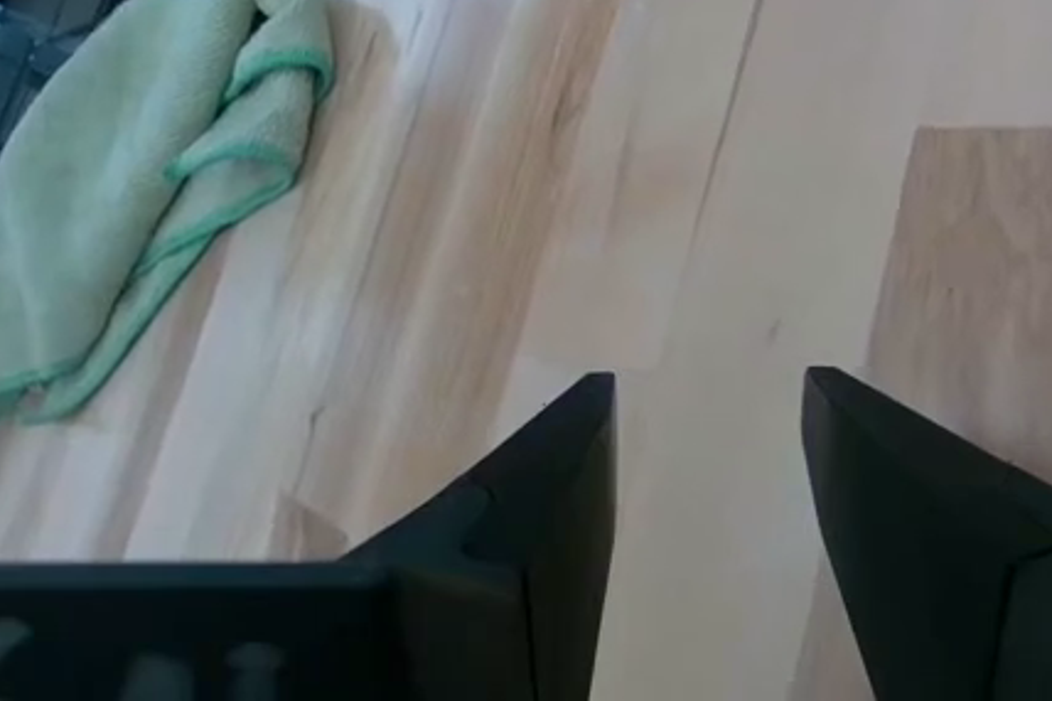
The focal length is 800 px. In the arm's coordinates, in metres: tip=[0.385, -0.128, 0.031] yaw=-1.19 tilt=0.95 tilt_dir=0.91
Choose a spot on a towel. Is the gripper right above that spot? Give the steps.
Towel: at (158, 143)
Where the gripper would land: (820, 451)
Gap right in the picture ≈ -0.256 m
Gap up in the picture ≈ 0.149 m
Picture right, in the arm's axes = (cos(yaw), sin(yaw)) = (cos(-1.19), sin(-1.19)) = (0.372, -0.928)
Picture up, in the arm's axes = (-sin(yaw), cos(yaw)) = (0.928, 0.372)
Move = gap right × picture right + gap up × picture up = -0.256 × (0.372, -0.928) + 0.149 × (0.928, 0.372) = (0.043, 0.293) m
Target = tip + move = (0.385, -0.128) + (0.043, 0.293) = (0.428, 0.165) m
Distance to move = √(0.043² + 0.293²) = 0.296 m
Lined up (within 0.02 m)? 0.296 ≥ 0.02, so no
